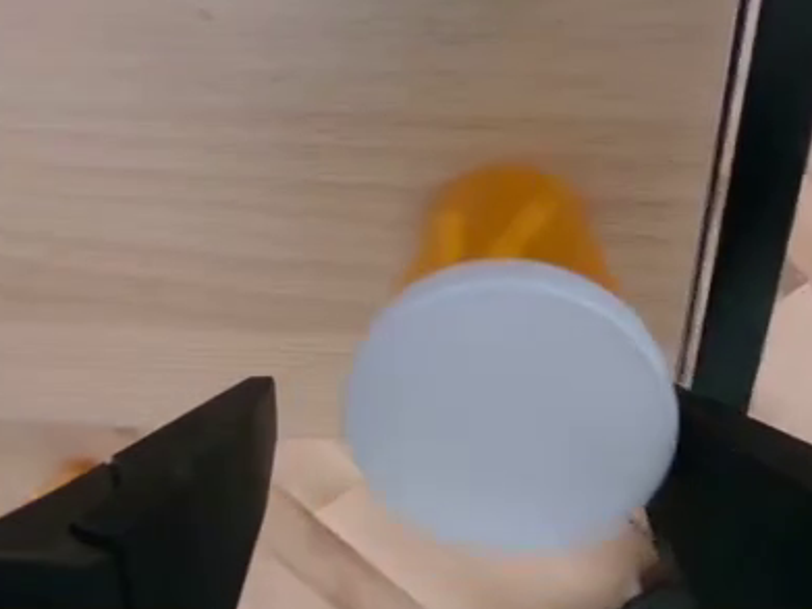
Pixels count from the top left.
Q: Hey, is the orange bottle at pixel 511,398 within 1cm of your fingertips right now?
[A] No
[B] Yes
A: [A]
